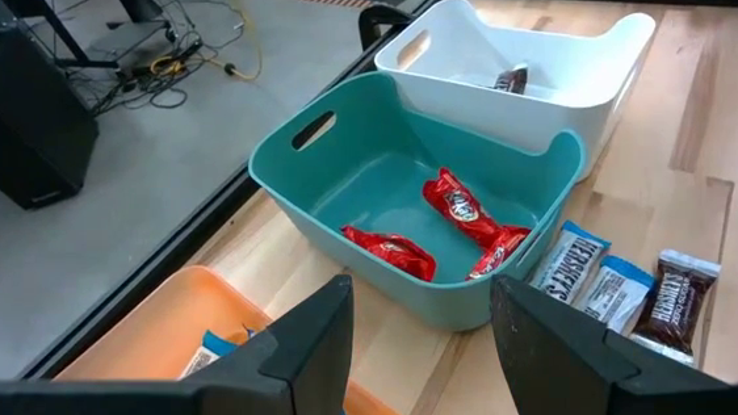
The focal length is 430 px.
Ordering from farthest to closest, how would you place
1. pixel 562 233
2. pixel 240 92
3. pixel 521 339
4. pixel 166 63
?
pixel 166 63, pixel 240 92, pixel 562 233, pixel 521 339

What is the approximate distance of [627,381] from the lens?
2.20 inches

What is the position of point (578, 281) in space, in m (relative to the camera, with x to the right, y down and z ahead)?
(0.133, 0.047, 0.263)

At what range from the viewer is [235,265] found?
1.148 ft

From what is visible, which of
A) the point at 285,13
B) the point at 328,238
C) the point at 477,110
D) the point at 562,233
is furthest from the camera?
the point at 285,13

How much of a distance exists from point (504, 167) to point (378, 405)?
0.197 meters

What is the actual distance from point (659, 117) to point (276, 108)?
1989 mm

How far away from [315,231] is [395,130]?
0.143 meters

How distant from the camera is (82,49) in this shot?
9.129 ft

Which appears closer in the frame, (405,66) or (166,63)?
(405,66)

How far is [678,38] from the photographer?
43.1 cm

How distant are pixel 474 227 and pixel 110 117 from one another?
271.0cm

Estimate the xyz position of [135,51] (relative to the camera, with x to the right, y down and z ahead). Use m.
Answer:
(-1.544, -1.030, 2.883)

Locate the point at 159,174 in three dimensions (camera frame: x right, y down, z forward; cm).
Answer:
(-96.7, -15.4, 199.9)

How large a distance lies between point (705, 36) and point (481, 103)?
305 millimetres

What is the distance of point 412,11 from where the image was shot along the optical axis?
22.26 inches

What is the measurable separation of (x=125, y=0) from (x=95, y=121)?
1171mm

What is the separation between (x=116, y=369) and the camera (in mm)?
254

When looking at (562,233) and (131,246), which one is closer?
(562,233)

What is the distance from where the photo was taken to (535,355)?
0.079 m

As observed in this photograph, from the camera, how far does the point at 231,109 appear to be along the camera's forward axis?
7.412 ft

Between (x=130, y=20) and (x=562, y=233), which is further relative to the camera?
(x=130, y=20)

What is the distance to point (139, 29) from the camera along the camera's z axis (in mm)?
3000
